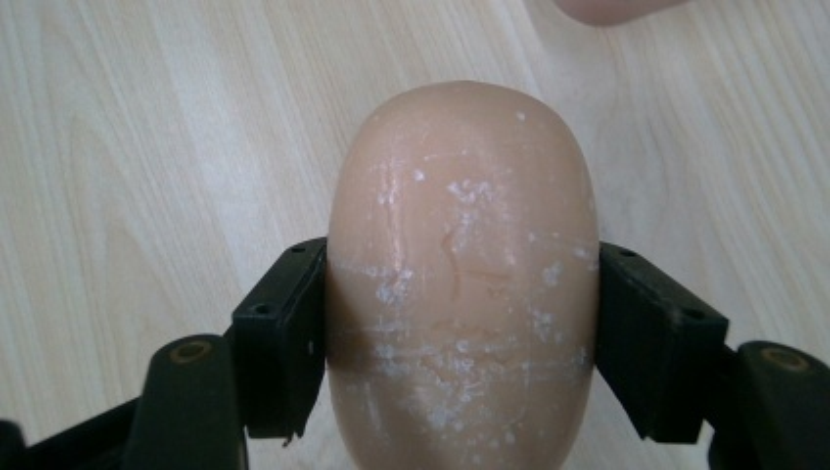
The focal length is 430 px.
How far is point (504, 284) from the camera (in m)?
0.07
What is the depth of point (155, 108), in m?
0.16
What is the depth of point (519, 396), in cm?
7.2
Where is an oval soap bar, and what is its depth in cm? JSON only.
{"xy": [462, 279], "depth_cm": 7.2}
